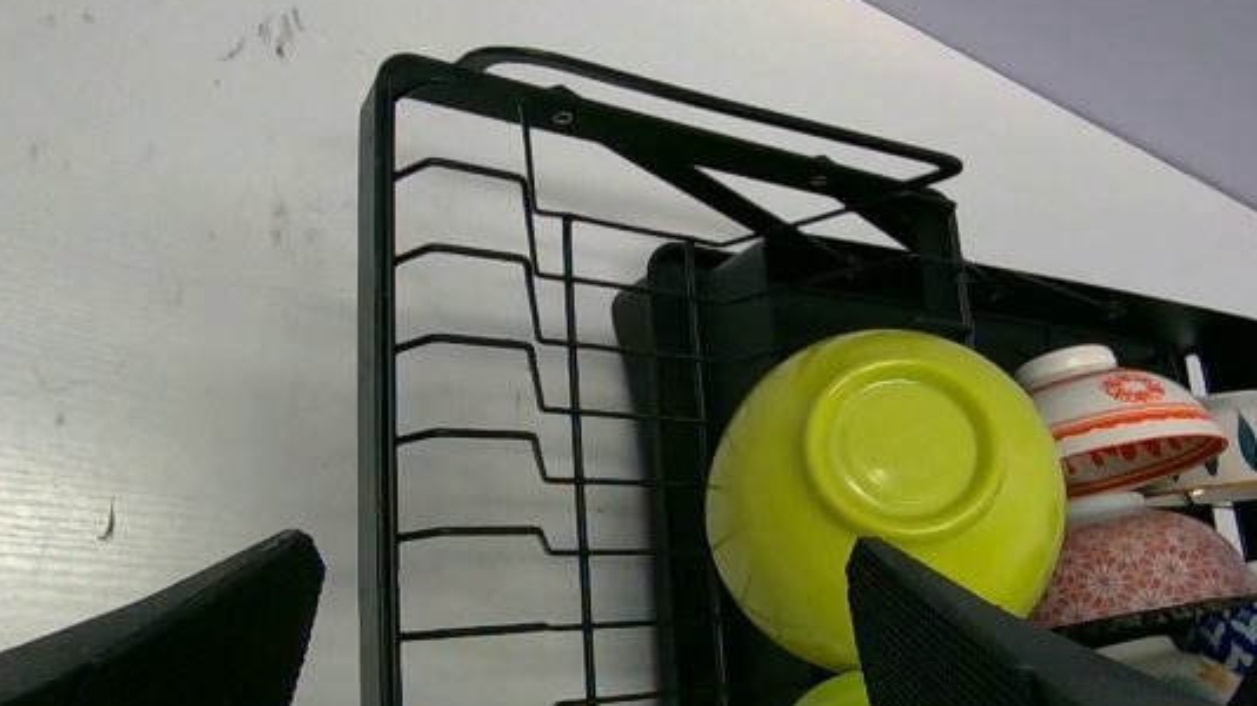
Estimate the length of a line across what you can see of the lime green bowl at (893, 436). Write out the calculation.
Physical size ≈ 10.2 cm
Edges: (712, 543), (1048, 437)
Apparent size = √((1048 - 712)² + (543 - 437)²) = 352 px
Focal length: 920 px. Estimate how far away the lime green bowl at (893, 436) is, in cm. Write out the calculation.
Distance from the camera = focal length × physical size / apparent size = 920 × 10.2 / 352 = 26.7 cm
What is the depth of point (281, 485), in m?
0.353
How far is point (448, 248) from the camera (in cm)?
38.8
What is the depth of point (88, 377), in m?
0.327
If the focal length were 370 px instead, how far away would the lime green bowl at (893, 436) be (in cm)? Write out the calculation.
Distance from the camera = focal length × physical size / apparent size = 370 × 10.2 / 352 = 10.7 cm
